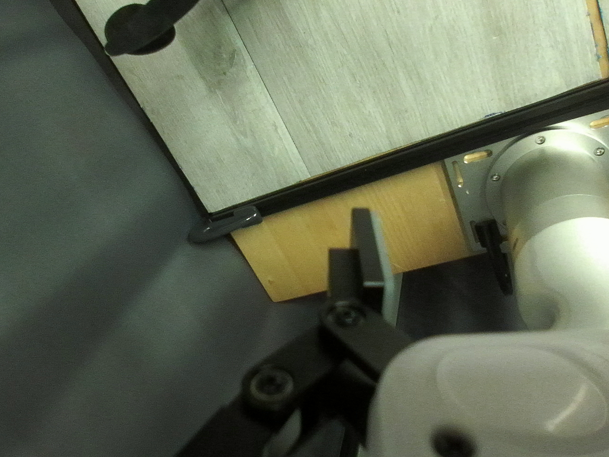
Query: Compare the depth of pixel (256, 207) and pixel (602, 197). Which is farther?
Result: Pixel (256, 207).
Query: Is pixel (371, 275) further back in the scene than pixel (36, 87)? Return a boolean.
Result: False
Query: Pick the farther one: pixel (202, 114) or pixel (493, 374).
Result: Pixel (202, 114).
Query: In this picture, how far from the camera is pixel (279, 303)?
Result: 0.694 meters.
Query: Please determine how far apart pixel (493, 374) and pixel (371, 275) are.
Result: 0.043 meters.
